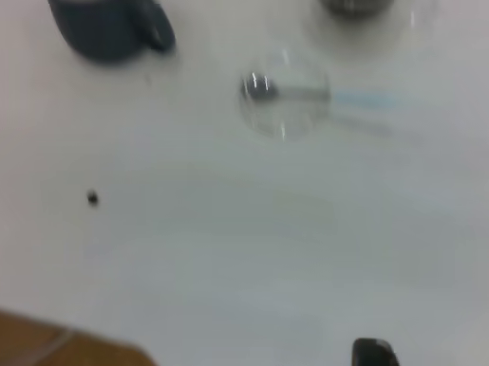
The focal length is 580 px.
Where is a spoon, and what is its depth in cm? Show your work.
Location: (258, 88)
Opposite edges: (241, 85), (374, 107)
Size in pixels = √((374 − 241)² + (107 − 85)²) = 135 px
Real size ≈ 12.7 cm
Depth = focal length × real size / size in pixels = 580 × 12.7 / 135 = 54.6 cm
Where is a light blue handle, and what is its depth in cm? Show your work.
Location: (364, 100)
Opposite edges: (331, 99), (398, 101)
Size in pixels = √((398 − 331)² + (101 − 99)²) = 67 px
Real size ≈ 6.1 cm
Depth = focal length × real size / size in pixels = 580 × 6.1 / 67 = 52.8 cm
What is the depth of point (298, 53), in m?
0.560
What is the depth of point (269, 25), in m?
0.574
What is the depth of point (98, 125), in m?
0.540
